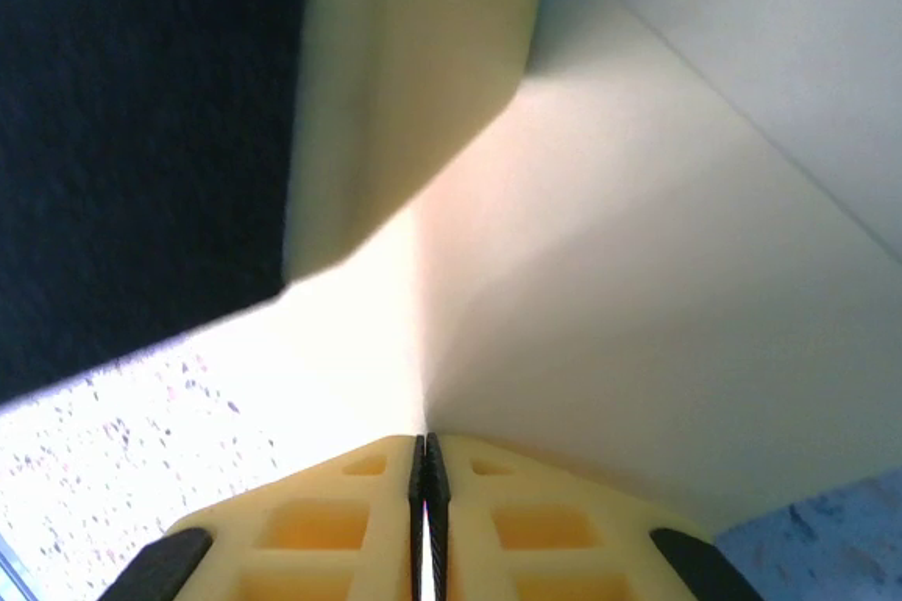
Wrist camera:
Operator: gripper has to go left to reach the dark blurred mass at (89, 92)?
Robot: Yes
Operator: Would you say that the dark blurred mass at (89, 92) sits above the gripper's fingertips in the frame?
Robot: Yes
